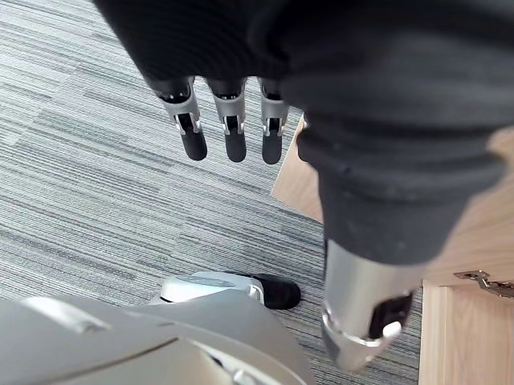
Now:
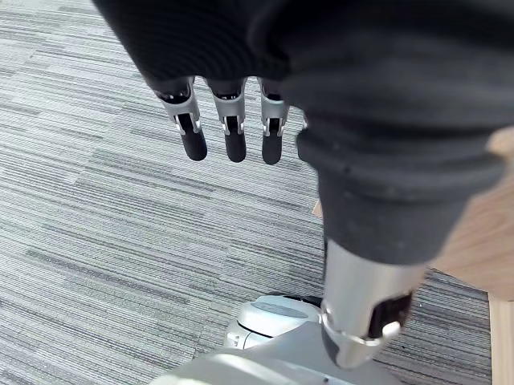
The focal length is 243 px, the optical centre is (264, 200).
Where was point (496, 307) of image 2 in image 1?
[428, 293]
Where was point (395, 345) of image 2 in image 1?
hidden
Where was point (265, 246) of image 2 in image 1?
[221, 225]
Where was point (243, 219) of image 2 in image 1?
[201, 197]
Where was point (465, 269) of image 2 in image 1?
hidden
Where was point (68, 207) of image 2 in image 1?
[5, 170]
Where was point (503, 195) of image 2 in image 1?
hidden
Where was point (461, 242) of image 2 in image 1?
hidden
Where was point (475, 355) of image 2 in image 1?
[407, 335]
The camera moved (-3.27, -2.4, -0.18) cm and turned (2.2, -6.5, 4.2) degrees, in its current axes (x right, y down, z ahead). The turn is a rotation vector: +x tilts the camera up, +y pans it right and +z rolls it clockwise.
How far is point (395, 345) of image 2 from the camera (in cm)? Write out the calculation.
Same point in image 1: hidden, so can't triangulate
Depth ≈ 51.1 cm
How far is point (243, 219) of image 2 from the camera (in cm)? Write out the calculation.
Same point in image 1: (201, 197)
Lens distortion: small
With the camera's turn undone = (201, 197) rotated by (-2.2, 6.5, -4.2) degrees = (230, 210)
Shift in x = 230 - 243 = -13 px
Pixels from centre = 230 - 264 = -34 px
Depth = (focal length · move right - pixels from centre · move ahead) / shift = (243 · (-3.27) - (-34) · (-0.18)) / (-13) = (-794.61 - 6.12) / (-13) = -800.73 / (-13) = 61.6 cm
